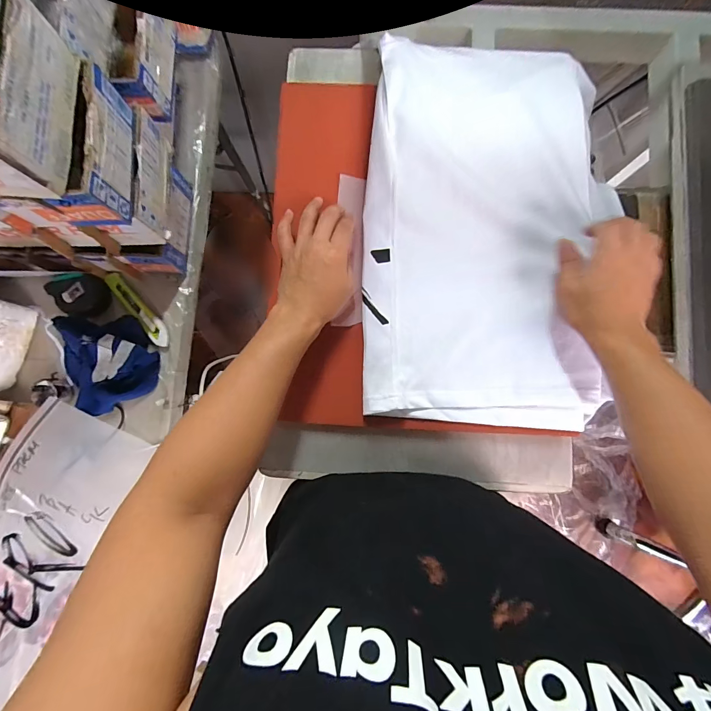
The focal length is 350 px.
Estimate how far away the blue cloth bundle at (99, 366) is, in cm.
55.4
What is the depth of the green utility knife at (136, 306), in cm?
57.5
